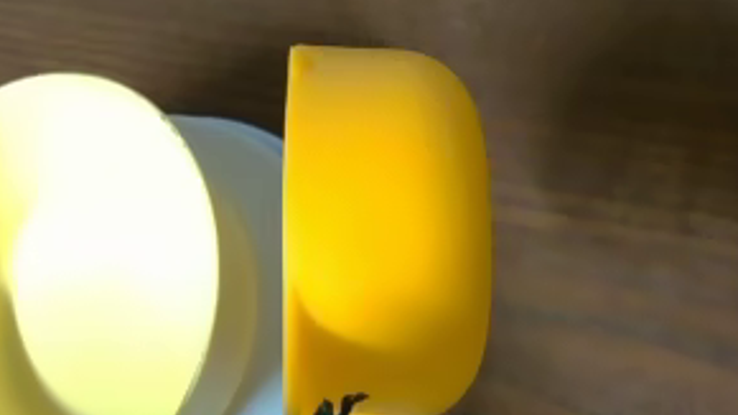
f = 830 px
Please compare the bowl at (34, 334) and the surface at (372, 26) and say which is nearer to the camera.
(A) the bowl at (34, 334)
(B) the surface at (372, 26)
A
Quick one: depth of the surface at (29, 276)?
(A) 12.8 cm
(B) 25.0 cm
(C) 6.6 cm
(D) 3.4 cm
B
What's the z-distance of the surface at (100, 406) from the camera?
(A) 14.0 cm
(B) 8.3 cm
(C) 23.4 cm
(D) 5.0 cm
C
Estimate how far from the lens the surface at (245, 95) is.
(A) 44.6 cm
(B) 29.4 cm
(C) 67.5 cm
B
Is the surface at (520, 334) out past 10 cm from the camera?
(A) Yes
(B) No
A
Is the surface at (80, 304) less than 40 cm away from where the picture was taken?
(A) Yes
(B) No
A
